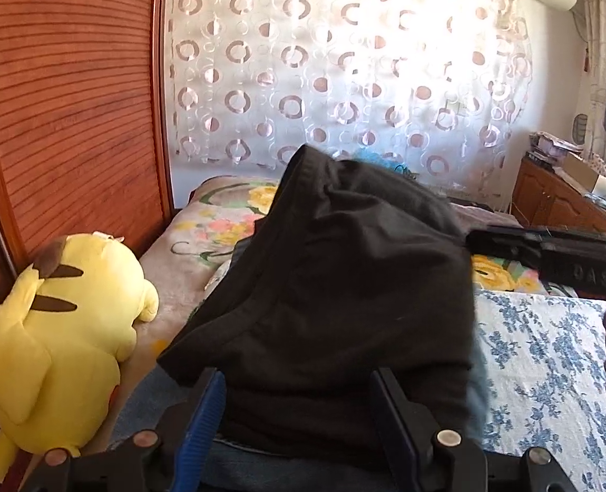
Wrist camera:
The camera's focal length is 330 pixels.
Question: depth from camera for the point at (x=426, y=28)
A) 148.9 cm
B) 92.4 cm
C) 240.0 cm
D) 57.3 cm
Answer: A

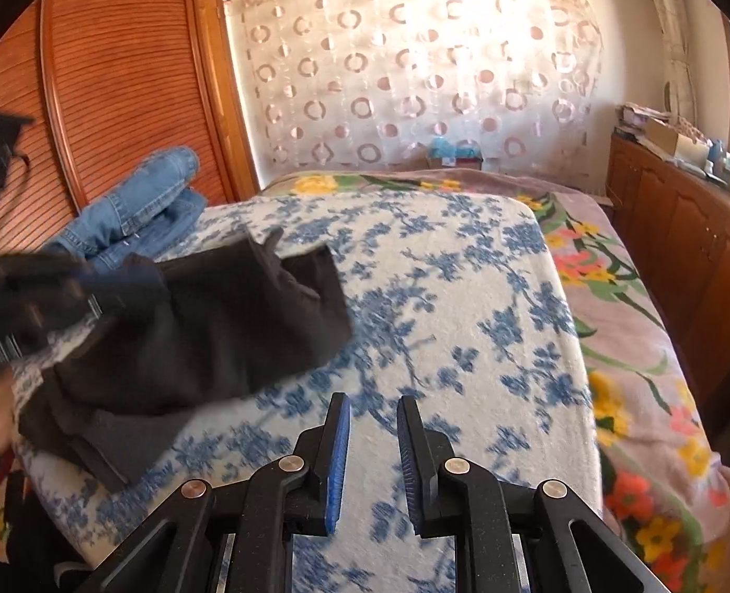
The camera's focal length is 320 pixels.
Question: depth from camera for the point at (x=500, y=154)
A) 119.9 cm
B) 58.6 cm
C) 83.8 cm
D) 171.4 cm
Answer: D

